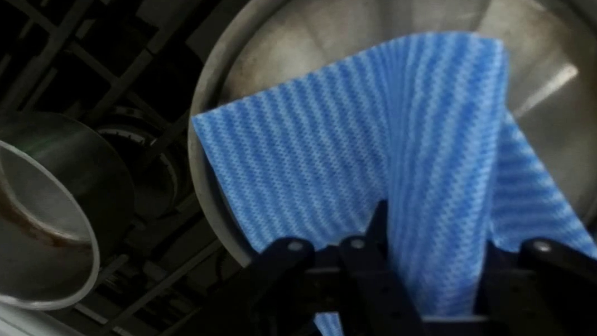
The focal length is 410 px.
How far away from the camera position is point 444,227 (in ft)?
0.394

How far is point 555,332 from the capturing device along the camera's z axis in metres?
0.077

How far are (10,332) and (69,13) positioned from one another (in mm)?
426

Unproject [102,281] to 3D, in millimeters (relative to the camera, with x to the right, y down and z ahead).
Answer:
(-206, 120, 443)

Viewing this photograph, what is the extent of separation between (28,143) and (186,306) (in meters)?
0.266

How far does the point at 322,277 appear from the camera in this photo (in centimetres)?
11.8

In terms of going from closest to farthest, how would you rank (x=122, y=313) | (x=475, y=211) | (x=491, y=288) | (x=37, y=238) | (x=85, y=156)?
(x=491, y=288) < (x=475, y=211) < (x=85, y=156) < (x=37, y=238) < (x=122, y=313)

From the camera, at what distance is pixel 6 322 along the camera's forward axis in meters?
0.521

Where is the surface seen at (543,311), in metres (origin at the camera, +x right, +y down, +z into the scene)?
(0.054, 0.031, 0.086)

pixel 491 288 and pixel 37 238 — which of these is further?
pixel 37 238

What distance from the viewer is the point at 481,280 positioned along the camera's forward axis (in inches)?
4.18

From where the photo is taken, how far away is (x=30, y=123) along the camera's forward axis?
30.9cm

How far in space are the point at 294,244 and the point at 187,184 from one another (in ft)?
0.989

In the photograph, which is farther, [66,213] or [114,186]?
[66,213]

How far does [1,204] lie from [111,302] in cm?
16.4

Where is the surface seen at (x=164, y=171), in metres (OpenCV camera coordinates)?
(-0.127, 0.004, 0.400)

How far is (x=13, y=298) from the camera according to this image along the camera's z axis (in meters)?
0.340

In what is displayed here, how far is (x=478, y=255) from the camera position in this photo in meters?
0.115

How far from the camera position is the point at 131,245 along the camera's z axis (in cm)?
43.3

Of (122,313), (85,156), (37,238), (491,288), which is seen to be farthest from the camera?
(122,313)

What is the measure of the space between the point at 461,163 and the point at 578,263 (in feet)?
0.139

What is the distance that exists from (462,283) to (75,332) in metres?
0.559

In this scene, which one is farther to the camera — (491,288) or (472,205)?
(472,205)
